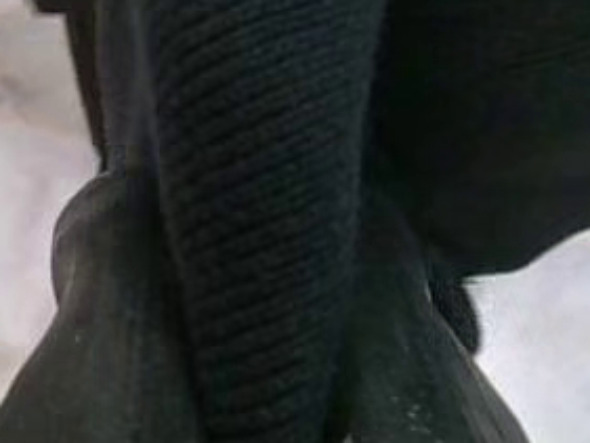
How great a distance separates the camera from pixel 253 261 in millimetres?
58

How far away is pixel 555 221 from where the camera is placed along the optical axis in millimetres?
124

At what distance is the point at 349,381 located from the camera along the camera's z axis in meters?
0.06

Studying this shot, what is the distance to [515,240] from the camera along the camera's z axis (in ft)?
0.41

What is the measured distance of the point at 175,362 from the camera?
0.195 feet

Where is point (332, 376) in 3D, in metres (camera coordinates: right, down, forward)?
(0.002, 0.011, 0.061)

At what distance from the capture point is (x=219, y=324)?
0.192 ft

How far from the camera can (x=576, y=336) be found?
0.85m

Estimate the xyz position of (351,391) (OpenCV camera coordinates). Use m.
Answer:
(0.004, 0.012, 0.060)

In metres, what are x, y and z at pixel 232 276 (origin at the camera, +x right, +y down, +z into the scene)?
(-0.004, 0.004, 0.058)

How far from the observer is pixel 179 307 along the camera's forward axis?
2.50 inches

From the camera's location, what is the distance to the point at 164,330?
61 mm
